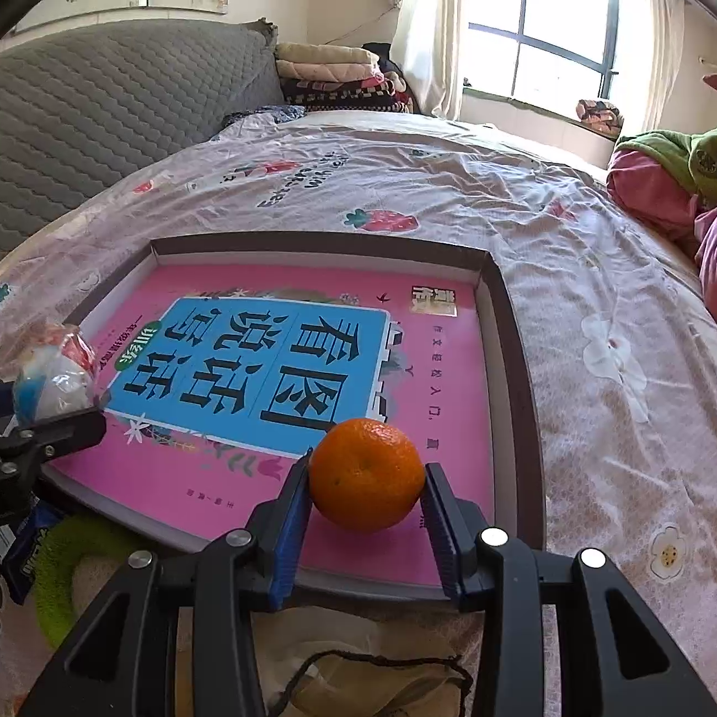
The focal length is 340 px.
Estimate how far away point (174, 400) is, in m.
0.17
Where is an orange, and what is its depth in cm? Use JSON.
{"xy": [367, 475], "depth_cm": 10.0}
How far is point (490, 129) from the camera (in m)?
1.08
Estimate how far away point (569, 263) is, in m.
0.29
